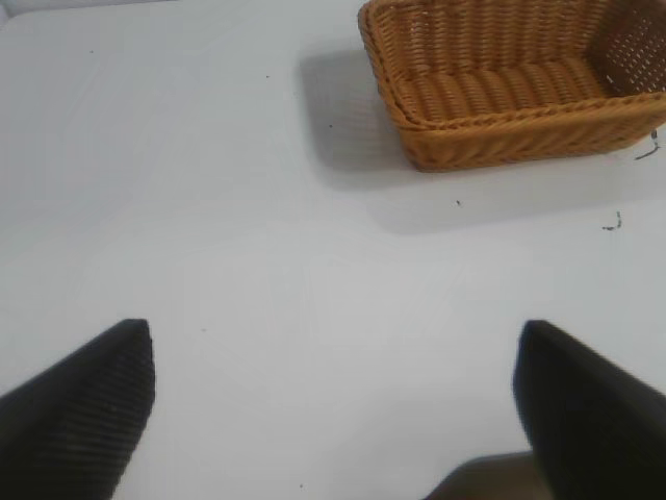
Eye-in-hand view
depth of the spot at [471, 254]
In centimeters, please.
39.8cm

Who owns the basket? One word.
Unknown

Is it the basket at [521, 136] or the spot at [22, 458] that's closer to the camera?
the spot at [22, 458]

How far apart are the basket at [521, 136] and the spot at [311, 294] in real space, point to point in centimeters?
19.2cm

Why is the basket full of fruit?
It isn't; the basket looks empty.

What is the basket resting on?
The basket is on a white surface.

